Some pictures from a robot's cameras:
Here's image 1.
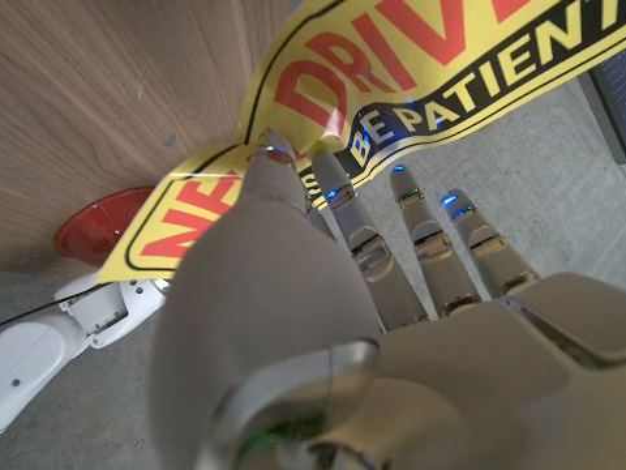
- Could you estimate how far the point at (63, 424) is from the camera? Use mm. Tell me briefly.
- About 814 mm from the camera.
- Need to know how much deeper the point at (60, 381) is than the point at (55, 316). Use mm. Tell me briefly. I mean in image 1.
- 439 mm farther.
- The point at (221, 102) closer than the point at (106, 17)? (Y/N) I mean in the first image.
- N
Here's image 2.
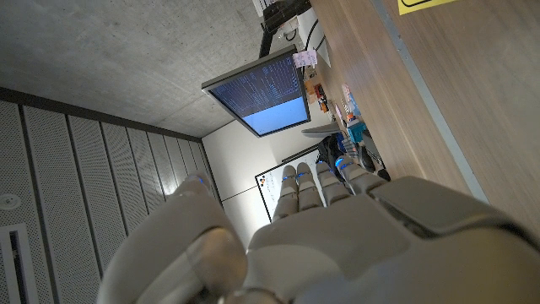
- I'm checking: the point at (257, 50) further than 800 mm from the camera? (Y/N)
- Y
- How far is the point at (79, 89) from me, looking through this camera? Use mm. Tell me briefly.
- 1230 mm, roughly.
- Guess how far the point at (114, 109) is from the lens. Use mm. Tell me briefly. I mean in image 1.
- 342 mm, roughly.
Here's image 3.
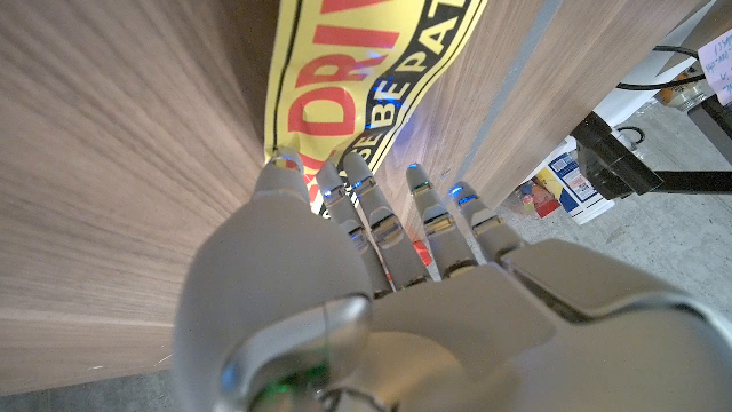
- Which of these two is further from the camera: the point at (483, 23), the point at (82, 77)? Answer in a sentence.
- That's the point at (483, 23).
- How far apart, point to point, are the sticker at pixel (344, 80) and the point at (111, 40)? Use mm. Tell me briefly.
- Around 75 mm, point to point.
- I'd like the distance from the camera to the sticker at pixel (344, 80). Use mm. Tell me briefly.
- Estimated at 112 mm.
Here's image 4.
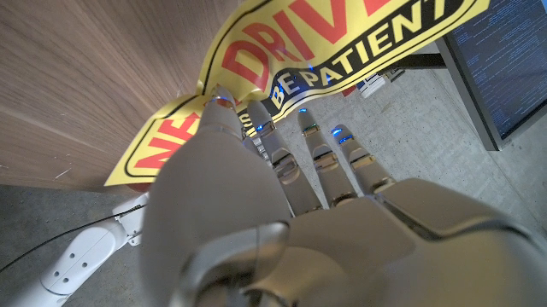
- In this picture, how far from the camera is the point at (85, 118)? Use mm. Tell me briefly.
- Close to 258 mm.
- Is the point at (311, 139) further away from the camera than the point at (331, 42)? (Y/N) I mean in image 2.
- Y
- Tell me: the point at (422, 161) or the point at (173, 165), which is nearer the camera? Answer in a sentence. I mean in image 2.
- The point at (422, 161) is nearer the lens.
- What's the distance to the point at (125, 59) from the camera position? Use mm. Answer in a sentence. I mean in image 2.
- It's about 1167 mm away.
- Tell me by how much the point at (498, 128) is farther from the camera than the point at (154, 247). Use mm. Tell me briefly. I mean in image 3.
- Roughly 93 mm.
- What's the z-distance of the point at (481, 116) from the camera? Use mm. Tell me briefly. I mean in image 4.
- 428 mm, roughly.
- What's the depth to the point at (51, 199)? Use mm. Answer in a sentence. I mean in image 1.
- The depth is 391 mm.
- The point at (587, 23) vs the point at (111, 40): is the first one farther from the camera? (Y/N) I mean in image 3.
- Y
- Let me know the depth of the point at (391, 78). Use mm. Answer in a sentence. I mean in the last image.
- I'd estimate 1018 mm.
